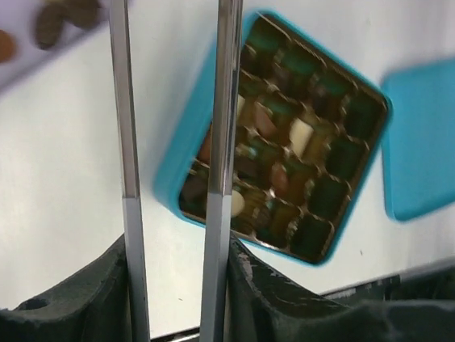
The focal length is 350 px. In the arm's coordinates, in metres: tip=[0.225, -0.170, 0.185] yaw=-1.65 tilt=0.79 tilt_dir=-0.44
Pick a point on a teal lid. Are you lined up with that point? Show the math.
Teal lid: pixel (437, 145)
Spot straight below the gripper: (115, 183)
Gap right in the picture ≈ 0.411 m
Gap up in the picture ≈ 0.027 m
Picture right, in the arm's axes = (cos(yaw), sin(yaw)) = (cos(-1.65), sin(-1.65)) = (-0.079, -0.997)
Picture up, in the arm's axes = (-sin(yaw), cos(yaw)) = (0.997, -0.079)
Move = gap right · picture right + gap up · picture up = 0.411 · (-0.079, -0.997) + 0.027 · (0.997, -0.079) = (-0.006, -0.412) m
New position = tip + move = (0.225, -0.170) + (-0.006, -0.412) = (0.219, -0.582) m
Length of the move = √((-0.006)² + (-0.412)²) = 0.412 m
Lined up (within 0.02 m)? 0.412 ≥ 0.02, so no
